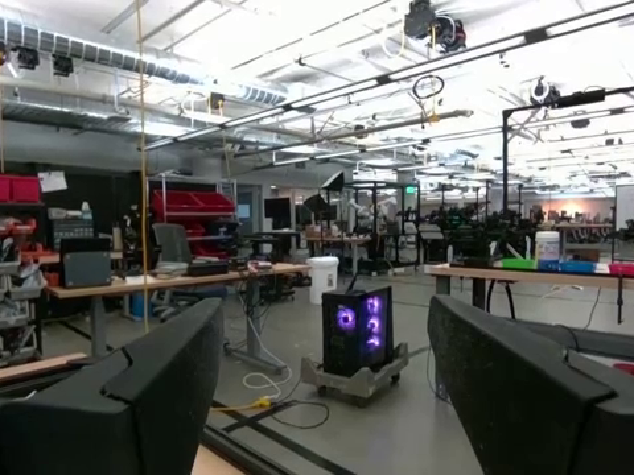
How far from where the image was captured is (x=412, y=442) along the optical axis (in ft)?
6.555

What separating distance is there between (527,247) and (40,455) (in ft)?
8.439

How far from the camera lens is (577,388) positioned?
2.49 inches

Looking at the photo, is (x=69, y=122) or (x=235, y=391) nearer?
(x=235, y=391)

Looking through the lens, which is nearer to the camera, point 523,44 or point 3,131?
point 523,44

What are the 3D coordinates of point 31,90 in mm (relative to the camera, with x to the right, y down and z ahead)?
(-2789, -1438, 3926)

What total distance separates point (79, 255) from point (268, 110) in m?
3.418

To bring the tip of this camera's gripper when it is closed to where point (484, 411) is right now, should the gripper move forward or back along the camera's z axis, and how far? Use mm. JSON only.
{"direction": "back", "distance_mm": 26}

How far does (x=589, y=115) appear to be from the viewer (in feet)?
13.306

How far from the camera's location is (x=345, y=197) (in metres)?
5.204

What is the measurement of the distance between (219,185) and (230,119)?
30.94 inches

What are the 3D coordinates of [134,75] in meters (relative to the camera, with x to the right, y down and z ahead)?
(-1.867, -1.650, 4.204)

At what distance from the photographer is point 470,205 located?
500.1cm

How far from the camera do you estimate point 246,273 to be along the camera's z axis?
9.005 feet

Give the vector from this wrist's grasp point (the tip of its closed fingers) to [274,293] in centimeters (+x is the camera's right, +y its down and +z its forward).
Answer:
(-48.4, 60.0, 458.8)

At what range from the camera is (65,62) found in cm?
362.1

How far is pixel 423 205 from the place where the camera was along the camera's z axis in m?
5.193

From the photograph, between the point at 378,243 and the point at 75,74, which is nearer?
the point at 75,74

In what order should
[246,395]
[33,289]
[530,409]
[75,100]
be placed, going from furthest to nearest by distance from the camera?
[75,100]
[246,395]
[33,289]
[530,409]

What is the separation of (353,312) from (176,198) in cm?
258.1

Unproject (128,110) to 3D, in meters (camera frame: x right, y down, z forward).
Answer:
(-2.028, -1.372, 4.436)

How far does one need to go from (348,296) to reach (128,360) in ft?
8.236

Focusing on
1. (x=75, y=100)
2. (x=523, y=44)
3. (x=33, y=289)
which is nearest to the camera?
(x=33, y=289)

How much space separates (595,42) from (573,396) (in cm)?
481.4

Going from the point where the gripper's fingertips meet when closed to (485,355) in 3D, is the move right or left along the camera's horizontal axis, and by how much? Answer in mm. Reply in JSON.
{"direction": "right", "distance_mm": 30}

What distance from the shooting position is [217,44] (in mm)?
3884

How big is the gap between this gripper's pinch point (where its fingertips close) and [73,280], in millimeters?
2272
